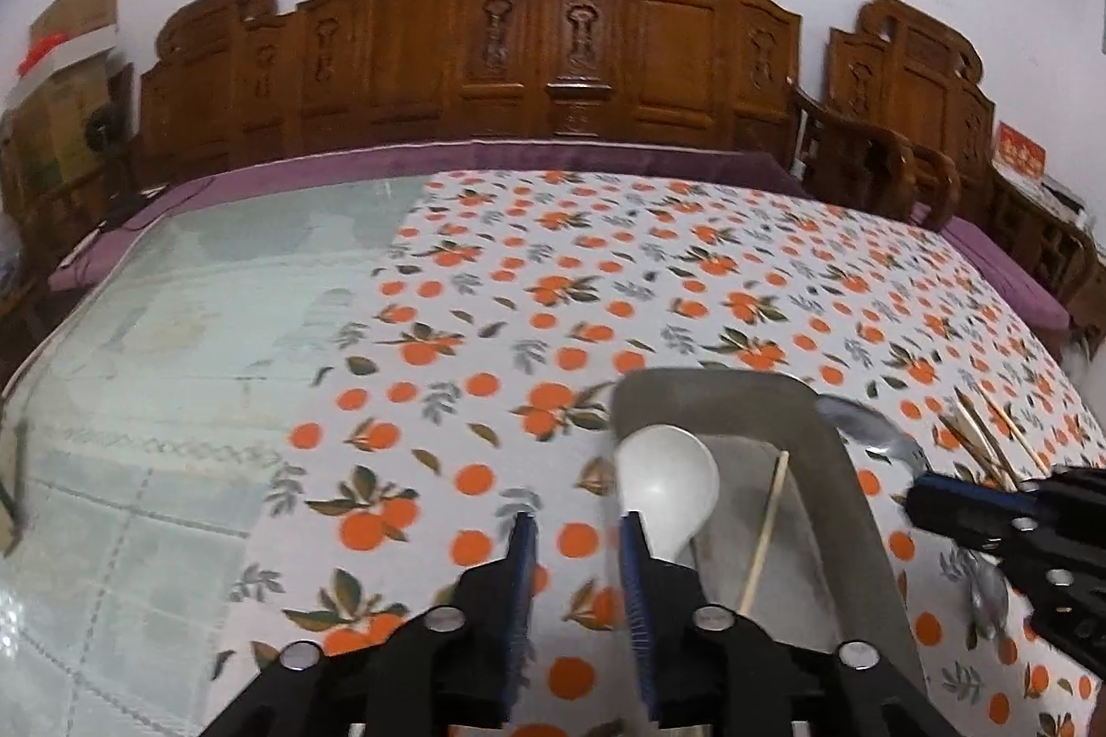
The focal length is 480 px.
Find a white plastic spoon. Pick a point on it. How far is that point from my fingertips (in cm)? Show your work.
Where the fingertips would meet: pixel (578, 533), depth ≈ 13.1 cm
White plastic spoon: pixel (667, 485), depth ≈ 23.5 cm
Ahead = object depth - fingertip depth = 23.5 - 13.1 = 10.4 cm
Right of the fingertips ≈ 4.4 cm
Down from the fingertips ≈ 0.4 cm
Distance = sqrt(ahead^2 + right^2 + down^2) = sqrt(10.4^2 + 4.4^2 + 0.4^2) = 11.3 cm
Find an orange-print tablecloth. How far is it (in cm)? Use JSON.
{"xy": [581, 281], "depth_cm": 40.3}
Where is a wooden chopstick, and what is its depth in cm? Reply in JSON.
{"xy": [765, 528], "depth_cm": 24.3}
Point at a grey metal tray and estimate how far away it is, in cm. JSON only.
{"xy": [839, 454], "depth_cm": 22.4}
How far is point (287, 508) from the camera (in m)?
0.23
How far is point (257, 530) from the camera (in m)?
0.22
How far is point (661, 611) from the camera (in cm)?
8.3
